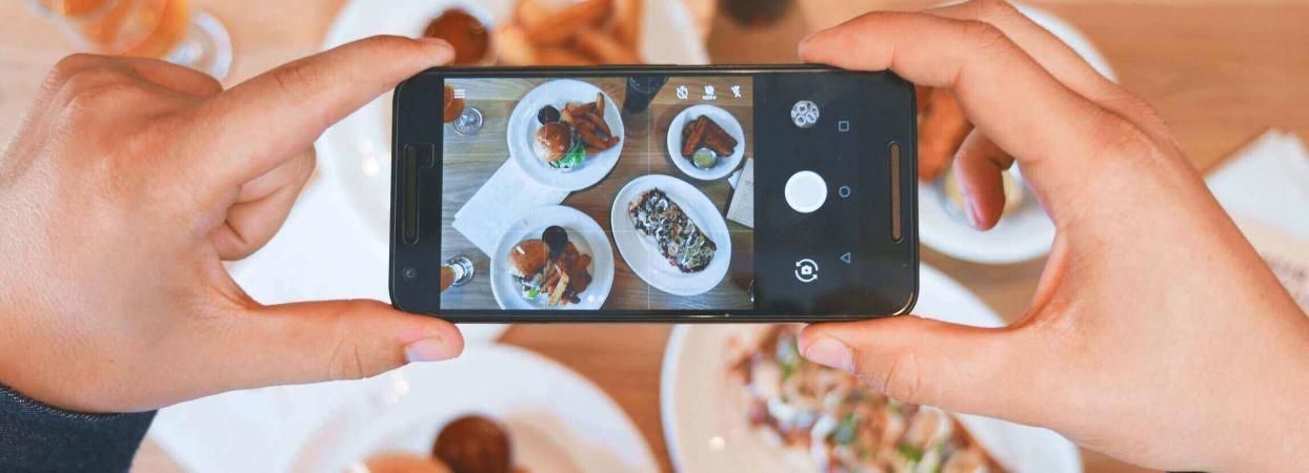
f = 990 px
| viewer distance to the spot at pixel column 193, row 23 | 14.9 in |
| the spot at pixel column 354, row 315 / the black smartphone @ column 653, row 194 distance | 3.6 in |
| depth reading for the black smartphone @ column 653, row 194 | 11.4 in |
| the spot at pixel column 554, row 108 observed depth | 11.5 in |
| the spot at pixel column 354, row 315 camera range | 10.9 in |
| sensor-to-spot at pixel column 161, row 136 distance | 10.7 in |
